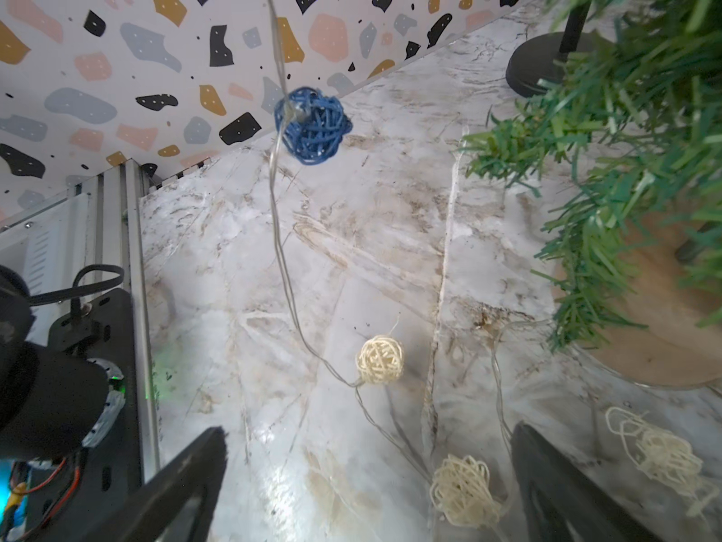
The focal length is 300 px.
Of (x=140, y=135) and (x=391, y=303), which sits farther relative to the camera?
(x=140, y=135)

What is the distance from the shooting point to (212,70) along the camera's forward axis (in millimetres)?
395

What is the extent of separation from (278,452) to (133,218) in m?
0.307

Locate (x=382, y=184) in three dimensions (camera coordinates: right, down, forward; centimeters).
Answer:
(2.2, -8.1, 30.6)

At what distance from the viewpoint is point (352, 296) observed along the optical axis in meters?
0.249

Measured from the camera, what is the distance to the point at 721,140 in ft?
0.300

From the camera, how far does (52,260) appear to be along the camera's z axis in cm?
34.2

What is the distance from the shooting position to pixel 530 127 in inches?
4.09

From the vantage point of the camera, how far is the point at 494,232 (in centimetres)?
25.3

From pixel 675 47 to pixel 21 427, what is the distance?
1.148ft

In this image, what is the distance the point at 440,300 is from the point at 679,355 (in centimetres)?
13.2

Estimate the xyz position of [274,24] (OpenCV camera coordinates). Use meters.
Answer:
(-0.109, -0.289, 0.383)

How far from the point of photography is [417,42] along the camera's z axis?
1.592 ft

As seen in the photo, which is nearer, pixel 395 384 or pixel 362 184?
pixel 395 384

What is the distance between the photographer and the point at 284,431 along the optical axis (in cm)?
20.8

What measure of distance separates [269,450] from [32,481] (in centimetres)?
16.4

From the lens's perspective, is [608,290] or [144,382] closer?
[608,290]

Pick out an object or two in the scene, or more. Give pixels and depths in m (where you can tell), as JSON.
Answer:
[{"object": "blue woven ball", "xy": [312, 124]}, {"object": "string light", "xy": [286, 290]}, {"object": "tabletop", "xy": [317, 225], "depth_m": 0.295}]
